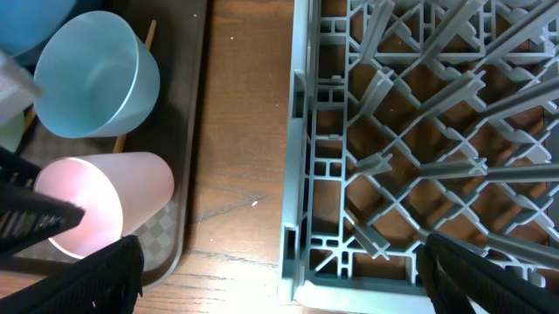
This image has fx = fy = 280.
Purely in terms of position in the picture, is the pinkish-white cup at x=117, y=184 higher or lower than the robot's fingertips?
In the picture, the pinkish-white cup at x=117, y=184 appears higher than the robot's fingertips.
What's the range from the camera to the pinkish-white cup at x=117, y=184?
Maybe 19.8 centimetres.
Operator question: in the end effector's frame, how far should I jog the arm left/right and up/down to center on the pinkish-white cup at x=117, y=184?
It's 11.2 centimetres to the left and 3.0 centimetres down in the gripper's frame.
